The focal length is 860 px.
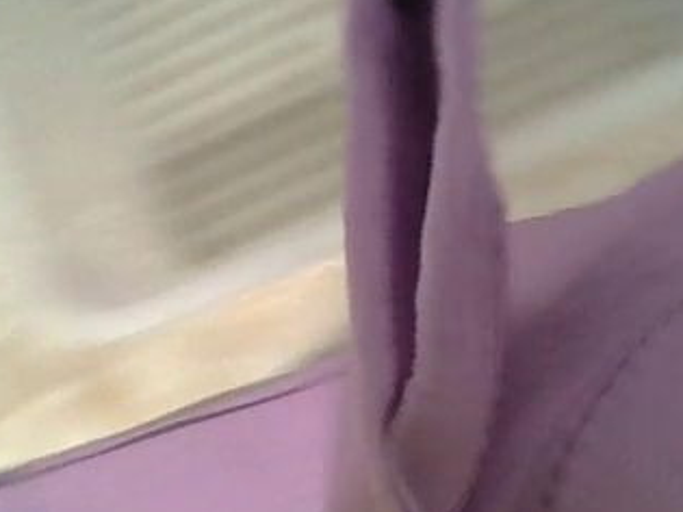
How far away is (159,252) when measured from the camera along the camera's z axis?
0.442 m

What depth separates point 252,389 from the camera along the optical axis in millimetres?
419

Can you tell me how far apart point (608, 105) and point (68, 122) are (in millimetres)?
279

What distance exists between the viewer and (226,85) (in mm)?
452

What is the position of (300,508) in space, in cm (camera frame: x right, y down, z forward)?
(-2.0, 12.0, 39.8)

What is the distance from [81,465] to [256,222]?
15.1cm

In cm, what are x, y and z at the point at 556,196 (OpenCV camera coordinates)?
(10.4, -2.8, 41.6)

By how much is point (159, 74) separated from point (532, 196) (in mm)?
203

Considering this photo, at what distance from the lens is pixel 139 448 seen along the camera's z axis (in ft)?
1.384

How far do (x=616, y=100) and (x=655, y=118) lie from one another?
0.068ft

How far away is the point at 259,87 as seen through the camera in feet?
1.472

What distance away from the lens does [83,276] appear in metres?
0.446

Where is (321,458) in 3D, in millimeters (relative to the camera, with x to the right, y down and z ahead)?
(-9, 97, 402)

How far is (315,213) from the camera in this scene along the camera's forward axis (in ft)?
1.411

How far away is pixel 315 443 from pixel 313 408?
0.055ft

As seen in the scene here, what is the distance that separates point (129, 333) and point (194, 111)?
0.390 feet

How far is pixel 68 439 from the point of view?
429 millimetres

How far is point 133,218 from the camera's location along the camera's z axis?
0.448 metres
